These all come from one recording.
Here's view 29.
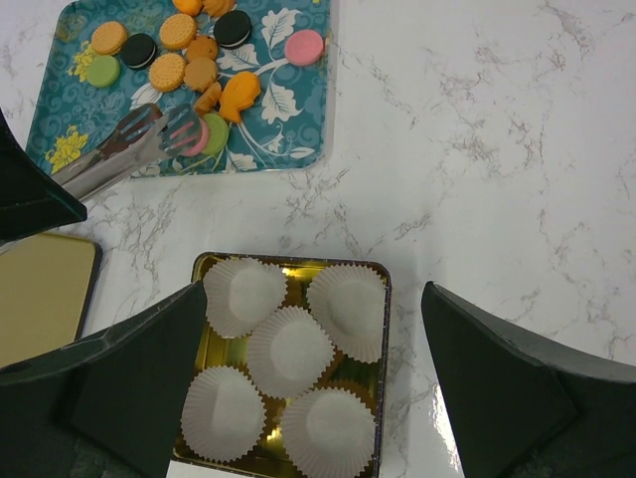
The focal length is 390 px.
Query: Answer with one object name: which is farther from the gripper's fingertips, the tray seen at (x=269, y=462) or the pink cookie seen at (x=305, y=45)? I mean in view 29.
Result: the pink cookie
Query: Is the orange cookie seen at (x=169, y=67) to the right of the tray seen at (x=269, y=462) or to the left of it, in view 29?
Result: left
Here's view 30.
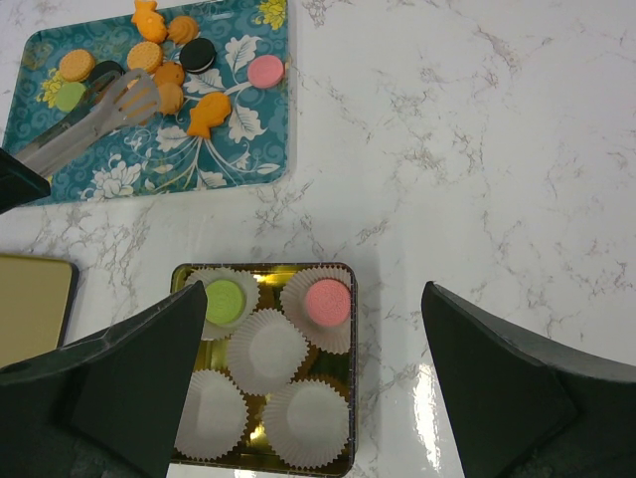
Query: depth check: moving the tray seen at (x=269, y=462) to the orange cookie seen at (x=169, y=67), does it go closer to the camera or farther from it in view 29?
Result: farther
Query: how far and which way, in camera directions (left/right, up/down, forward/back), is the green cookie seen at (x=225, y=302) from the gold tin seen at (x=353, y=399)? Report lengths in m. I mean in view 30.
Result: 0.121 m to the left; 0.068 m up; 0.068 m forward
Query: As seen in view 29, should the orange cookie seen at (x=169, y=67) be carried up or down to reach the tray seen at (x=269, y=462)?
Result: down
